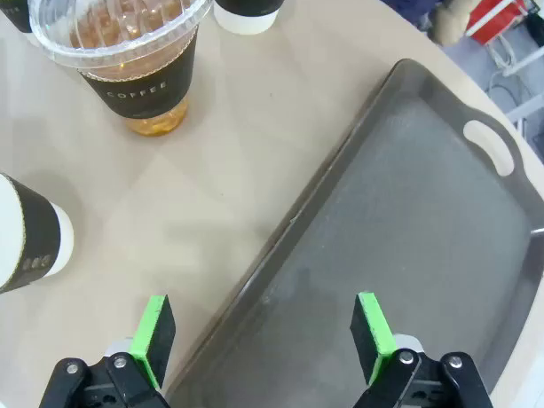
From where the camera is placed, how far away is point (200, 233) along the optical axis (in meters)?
0.242

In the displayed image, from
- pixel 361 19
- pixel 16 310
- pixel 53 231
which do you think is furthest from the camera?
pixel 361 19

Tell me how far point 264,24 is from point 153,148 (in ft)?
0.501

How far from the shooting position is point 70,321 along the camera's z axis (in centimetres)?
21.1

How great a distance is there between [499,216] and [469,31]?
2.038m

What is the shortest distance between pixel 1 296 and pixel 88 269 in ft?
0.322

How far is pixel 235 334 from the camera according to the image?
0.766 ft

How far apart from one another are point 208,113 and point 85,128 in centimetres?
10.7

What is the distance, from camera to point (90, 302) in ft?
0.713

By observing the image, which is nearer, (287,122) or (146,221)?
(146,221)

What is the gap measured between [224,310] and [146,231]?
3.36 inches

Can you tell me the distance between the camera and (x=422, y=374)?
0.281 ft

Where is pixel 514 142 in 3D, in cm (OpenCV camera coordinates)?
(27.0, -7.0, 28.2)

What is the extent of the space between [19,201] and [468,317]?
389 millimetres

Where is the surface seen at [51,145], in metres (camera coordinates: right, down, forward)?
(-0.188, -0.051, 0.228)

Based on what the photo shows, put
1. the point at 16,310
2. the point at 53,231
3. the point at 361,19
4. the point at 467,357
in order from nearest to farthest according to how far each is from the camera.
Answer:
1. the point at 467,357
2. the point at 53,231
3. the point at 16,310
4. the point at 361,19

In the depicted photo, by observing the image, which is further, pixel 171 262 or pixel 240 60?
pixel 240 60

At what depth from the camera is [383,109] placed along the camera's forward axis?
28.3cm

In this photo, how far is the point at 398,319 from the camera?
0.856 ft

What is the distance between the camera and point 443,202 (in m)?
0.288

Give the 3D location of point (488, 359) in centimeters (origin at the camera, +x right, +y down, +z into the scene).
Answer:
(24.5, 17.3, 27.3)

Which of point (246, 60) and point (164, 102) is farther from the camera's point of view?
point (246, 60)

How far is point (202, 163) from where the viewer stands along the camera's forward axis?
25.0 cm
